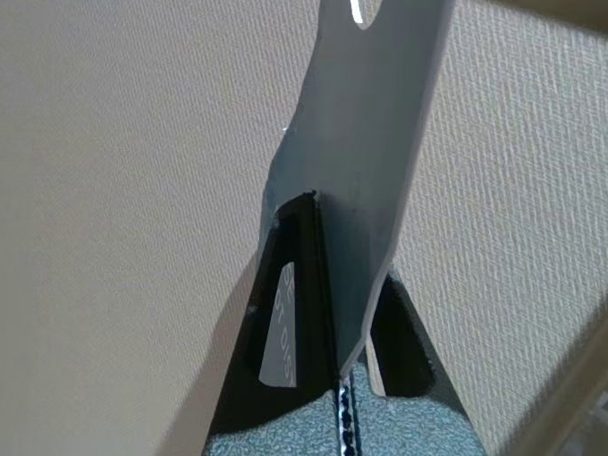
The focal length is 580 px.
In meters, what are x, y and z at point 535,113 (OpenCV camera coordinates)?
(0.050, -0.025, 0.128)

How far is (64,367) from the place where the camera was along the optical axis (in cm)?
24.1

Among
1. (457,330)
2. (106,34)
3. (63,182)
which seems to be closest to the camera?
(457,330)

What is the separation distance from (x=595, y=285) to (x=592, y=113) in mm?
37

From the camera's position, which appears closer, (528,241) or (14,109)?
(528,241)

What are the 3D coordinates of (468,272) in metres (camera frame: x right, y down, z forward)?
(0.040, 0.011, 0.143)

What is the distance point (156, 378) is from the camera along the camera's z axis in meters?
0.21

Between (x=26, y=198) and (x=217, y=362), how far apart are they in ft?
0.35

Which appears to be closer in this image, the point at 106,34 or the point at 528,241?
the point at 528,241

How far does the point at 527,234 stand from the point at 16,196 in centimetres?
19.7

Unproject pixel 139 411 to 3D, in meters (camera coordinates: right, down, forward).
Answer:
(-0.065, 0.073, 0.221)

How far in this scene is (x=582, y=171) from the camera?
126mm

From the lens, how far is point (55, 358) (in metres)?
0.24

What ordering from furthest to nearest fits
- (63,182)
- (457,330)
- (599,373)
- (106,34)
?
(63,182), (106,34), (457,330), (599,373)

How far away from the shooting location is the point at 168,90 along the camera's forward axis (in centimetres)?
17.9

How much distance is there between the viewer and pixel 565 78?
12.4cm

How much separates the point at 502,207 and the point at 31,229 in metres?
0.19

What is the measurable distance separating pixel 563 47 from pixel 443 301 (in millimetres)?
64

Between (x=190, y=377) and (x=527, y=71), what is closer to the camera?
(x=527, y=71)

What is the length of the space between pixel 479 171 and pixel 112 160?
0.409 feet

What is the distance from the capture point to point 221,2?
0.16 meters

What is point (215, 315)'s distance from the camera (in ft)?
0.62

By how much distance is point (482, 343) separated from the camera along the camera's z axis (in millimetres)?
145
